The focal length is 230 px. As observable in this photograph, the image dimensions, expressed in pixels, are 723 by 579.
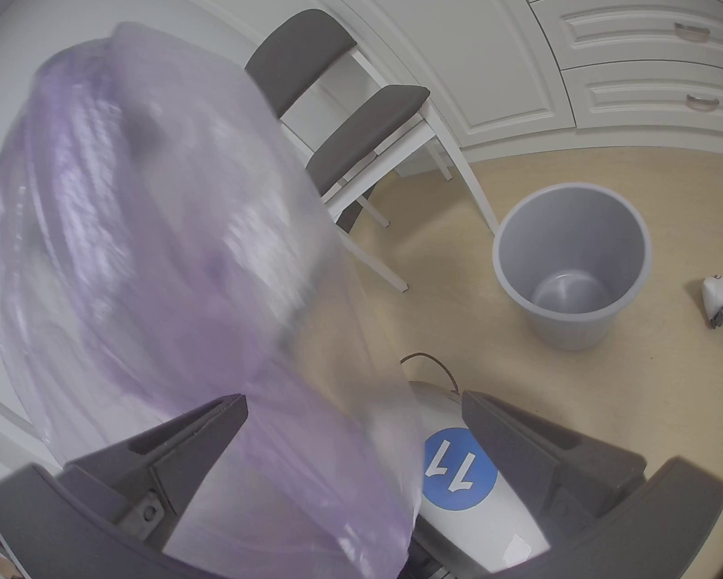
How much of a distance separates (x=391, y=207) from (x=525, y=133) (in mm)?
637

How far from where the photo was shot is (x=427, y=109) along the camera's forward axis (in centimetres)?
36.9

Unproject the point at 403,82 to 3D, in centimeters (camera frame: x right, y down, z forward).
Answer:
(14.3, -65.9, 58.9)

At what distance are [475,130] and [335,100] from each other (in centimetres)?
54.7

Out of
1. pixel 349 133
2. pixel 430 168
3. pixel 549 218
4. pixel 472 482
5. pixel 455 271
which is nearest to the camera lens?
pixel 472 482

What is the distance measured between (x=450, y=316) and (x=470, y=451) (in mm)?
421

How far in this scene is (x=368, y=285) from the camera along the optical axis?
0.92 metres

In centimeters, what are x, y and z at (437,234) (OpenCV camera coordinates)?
(26.7, -19.0, 78.2)

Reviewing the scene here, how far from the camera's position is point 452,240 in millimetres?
725

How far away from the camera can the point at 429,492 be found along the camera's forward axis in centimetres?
21.6

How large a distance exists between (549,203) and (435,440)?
0.40m

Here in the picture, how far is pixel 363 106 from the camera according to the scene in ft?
1.91

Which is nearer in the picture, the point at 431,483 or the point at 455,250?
the point at 431,483

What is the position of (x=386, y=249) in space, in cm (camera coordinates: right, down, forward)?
(10.3, -16.0, 94.1)

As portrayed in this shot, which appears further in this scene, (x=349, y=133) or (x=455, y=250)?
(x=455, y=250)

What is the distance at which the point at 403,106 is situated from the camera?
36.0 centimetres

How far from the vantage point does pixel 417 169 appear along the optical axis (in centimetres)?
100.0

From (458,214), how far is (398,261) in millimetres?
269

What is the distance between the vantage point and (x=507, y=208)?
621mm

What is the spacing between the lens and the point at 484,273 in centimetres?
59.5

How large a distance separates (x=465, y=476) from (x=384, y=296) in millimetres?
644

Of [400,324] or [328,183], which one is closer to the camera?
[328,183]

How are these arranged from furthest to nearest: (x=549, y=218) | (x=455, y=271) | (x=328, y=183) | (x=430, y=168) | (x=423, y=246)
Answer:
1. (x=430, y=168)
2. (x=423, y=246)
3. (x=455, y=271)
4. (x=328, y=183)
5. (x=549, y=218)
